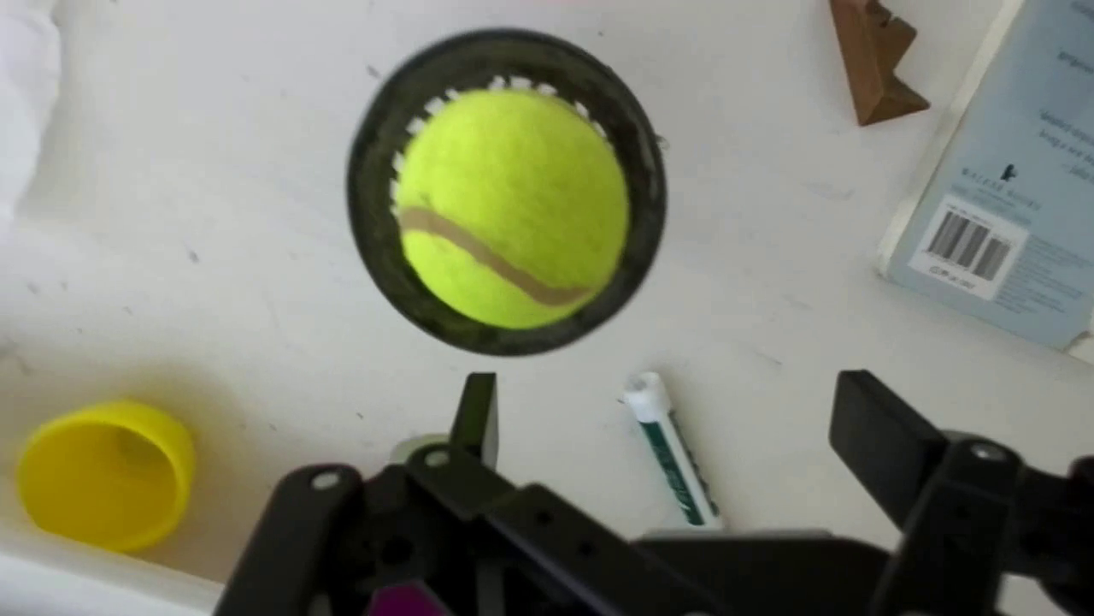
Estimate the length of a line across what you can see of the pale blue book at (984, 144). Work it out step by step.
Physical size: about 13.0 cm
Endpoints: (984, 39), (984, 322)
Apparent size = 322 - 39 = 283 px
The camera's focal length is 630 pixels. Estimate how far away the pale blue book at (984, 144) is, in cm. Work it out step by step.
Depth = focal length * physical size / apparent size = 630 * 13.0 / 283 = 28.9 cm
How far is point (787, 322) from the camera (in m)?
0.305
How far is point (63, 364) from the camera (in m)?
0.265
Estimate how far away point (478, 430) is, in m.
0.128
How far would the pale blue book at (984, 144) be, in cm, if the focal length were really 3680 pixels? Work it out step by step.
Depth = focal length * physical size / apparent size = 3680 * 13.0 / 283 = 169.0 cm
